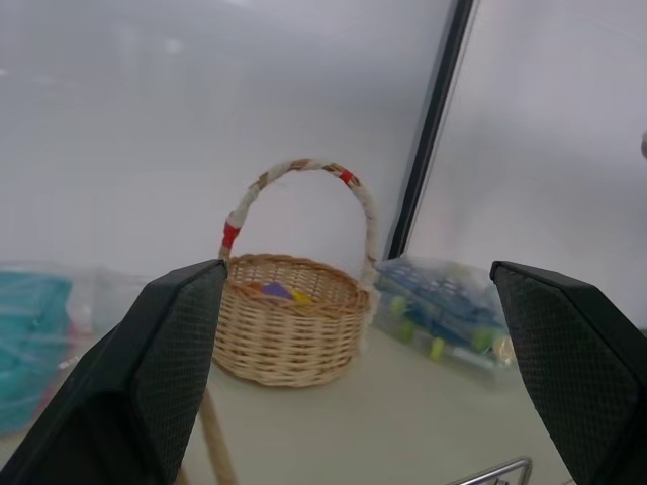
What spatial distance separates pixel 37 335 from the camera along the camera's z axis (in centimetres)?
34.5

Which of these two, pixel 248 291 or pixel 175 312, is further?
pixel 248 291

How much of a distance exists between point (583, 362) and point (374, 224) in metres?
0.425

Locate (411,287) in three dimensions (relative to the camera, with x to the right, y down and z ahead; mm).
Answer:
(143, 68, 634)

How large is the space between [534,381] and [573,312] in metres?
0.022

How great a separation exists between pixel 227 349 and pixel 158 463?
0.392 meters

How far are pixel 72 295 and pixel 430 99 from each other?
2.634ft

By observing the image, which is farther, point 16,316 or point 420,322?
point 420,322

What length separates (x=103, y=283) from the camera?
0.454m

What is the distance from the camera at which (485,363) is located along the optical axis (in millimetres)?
540

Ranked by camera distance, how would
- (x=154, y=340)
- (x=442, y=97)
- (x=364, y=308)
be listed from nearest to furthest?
(x=154, y=340) → (x=364, y=308) → (x=442, y=97)

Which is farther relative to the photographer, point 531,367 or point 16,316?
point 16,316

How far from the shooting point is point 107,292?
44.7cm

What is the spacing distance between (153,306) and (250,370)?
384 millimetres

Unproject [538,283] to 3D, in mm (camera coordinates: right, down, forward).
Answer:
(44, 8, 81)

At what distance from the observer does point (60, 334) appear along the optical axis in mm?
372

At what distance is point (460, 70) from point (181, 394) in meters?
0.923

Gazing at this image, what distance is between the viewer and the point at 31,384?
0.326 metres

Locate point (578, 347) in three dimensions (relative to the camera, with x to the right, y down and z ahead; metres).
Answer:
(0.045, 0.018, 0.069)

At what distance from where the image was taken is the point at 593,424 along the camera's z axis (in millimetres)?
66

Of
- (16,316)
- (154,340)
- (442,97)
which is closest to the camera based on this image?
(154,340)

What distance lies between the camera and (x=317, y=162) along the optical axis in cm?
47.1

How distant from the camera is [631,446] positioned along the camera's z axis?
2.33 inches
